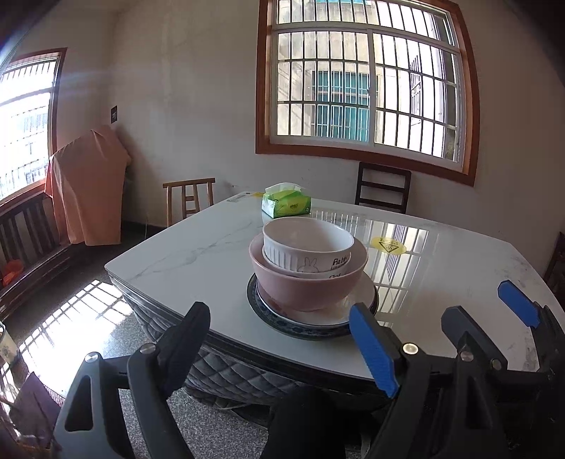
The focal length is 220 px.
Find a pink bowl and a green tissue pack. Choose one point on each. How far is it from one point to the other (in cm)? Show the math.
Pink bowl: pixel (297, 293), depth ≈ 22.1 cm
Green tissue pack: pixel (283, 200), depth ≈ 63.6 cm
Offset in the image plane ≈ 18.3 cm
Depth offset = 63.6 - 22.1 = 41.5 cm
Total distance = sqrt(offset in the image plane^2 + depth offset^2) = sqrt(18.3^2 + 41.5^2) = 45.4 cm
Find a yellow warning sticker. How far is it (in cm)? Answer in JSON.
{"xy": [391, 246], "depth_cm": 49.5}
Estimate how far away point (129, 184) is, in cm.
186.7
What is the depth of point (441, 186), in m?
1.060
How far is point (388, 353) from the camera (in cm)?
6.8
